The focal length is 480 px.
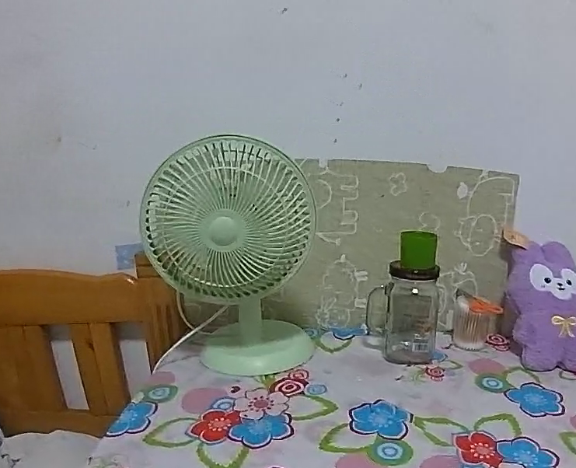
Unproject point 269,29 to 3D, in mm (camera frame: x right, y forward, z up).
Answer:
(-38, 749, 347)

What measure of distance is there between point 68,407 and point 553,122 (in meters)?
1.088

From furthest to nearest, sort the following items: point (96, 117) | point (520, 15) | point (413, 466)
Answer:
1. point (96, 117)
2. point (520, 15)
3. point (413, 466)

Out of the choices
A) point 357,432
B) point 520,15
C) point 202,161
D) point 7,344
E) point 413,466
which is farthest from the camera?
point 7,344

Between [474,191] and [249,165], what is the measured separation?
0.397 m

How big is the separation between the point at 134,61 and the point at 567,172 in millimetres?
757

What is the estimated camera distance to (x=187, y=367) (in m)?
0.679

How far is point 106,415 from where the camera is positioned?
2.876ft

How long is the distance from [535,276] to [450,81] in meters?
0.345

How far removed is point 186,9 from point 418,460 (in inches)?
30.33

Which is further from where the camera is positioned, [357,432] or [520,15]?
[520,15]

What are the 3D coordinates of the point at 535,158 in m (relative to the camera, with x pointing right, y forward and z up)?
(0.405, 0.733, 0.151)

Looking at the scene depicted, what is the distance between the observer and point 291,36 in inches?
29.46

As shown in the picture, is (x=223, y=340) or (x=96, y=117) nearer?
(x=223, y=340)

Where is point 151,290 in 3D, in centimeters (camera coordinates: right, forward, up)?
(-23.6, 80.3, -8.8)

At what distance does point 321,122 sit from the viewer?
0.768 metres

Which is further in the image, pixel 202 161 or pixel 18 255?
pixel 18 255

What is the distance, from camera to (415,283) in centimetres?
65.4

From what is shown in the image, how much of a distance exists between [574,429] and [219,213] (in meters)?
0.504

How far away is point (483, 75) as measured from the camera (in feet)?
2.366

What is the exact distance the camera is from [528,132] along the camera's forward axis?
72.7 cm

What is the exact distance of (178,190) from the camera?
1.878 feet

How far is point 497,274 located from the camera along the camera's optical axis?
0.772m
